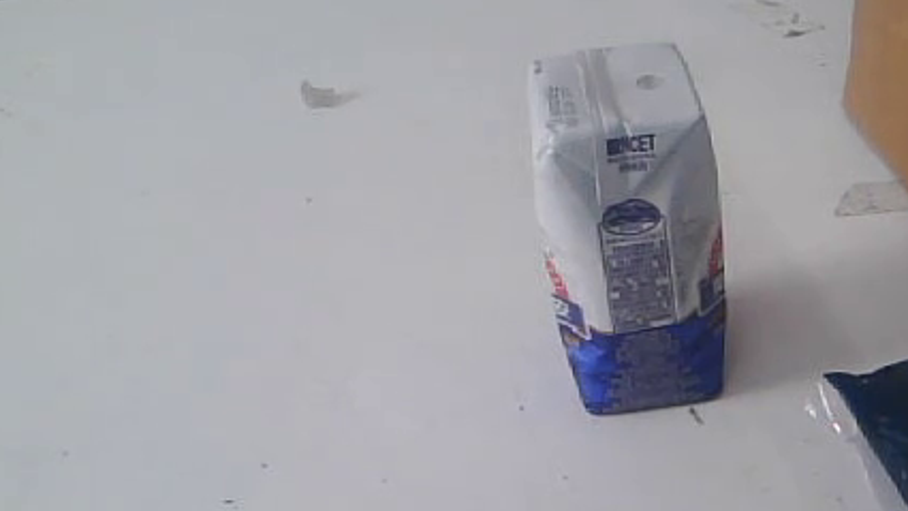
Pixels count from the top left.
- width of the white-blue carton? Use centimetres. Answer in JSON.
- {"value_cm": 5.0}
